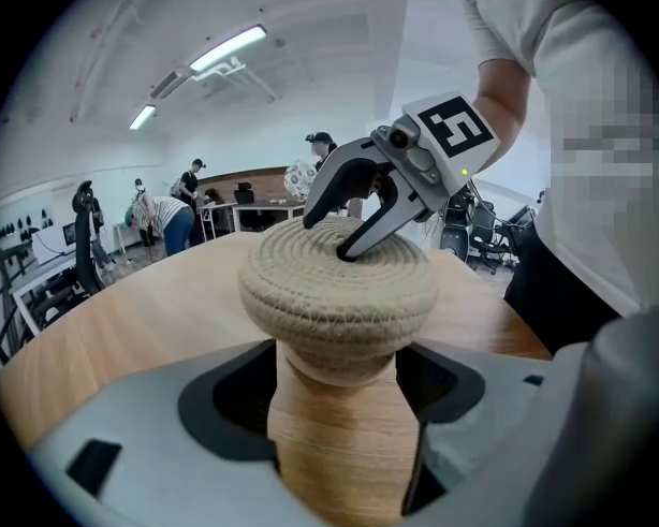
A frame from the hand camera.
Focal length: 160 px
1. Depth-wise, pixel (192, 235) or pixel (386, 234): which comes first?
pixel (386, 234)
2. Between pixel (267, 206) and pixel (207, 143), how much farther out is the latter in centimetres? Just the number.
43.4
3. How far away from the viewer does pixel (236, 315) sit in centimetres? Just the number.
20.2
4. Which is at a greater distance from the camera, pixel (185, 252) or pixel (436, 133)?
pixel (185, 252)
